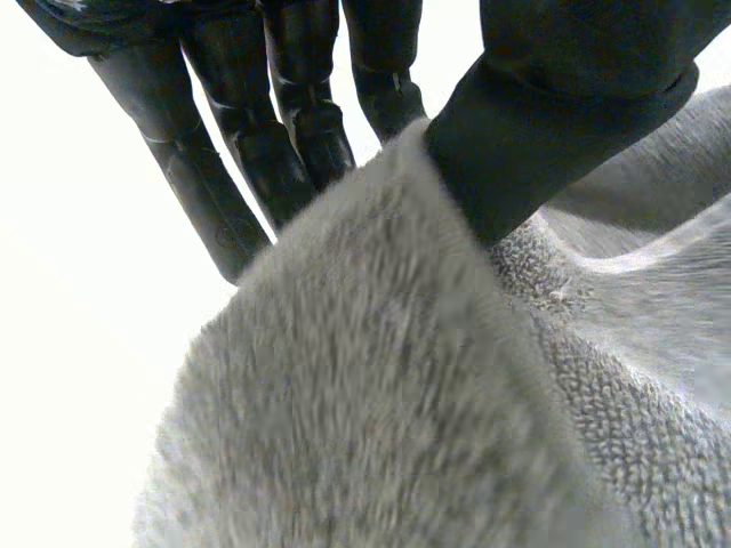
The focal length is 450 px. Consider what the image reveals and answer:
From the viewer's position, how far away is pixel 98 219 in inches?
23.43

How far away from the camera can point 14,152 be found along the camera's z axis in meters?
0.533

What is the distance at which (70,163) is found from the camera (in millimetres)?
563

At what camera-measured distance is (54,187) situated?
562 mm

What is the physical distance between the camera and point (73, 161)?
564 millimetres

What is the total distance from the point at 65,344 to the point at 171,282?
0.133 m

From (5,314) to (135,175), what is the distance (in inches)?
9.54

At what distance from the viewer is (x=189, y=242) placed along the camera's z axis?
651 millimetres

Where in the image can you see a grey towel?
(377, 389)

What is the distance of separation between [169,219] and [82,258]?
0.401 feet

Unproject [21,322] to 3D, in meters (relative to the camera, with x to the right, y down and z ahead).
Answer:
(-0.452, 0.059, 0.581)

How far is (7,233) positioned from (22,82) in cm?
18.1

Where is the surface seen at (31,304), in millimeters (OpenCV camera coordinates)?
(-439, 35, 582)

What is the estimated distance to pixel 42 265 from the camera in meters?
0.577

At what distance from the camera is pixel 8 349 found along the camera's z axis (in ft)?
1.769
